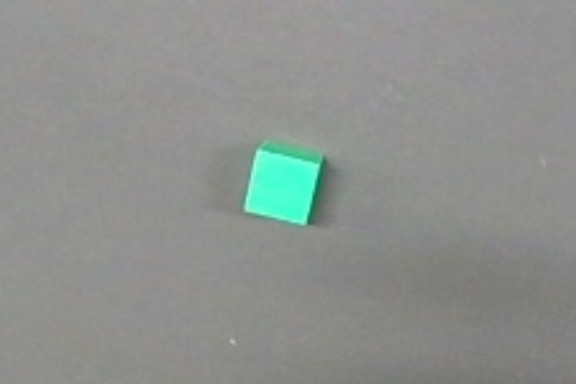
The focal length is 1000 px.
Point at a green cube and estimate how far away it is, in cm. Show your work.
Location: (282, 183)
Endpoints: (275, 219), (291, 147)
Span in the image = √((291 - 275)² + (219 - 147)²) = 74 px
True span ≈ 4.1 cm
Depth = focal length × true span / span in the image = 1000 × 4.1 / 74 = 55.4 cm
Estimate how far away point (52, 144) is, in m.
0.578
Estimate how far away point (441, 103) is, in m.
0.563
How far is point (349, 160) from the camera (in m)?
0.573
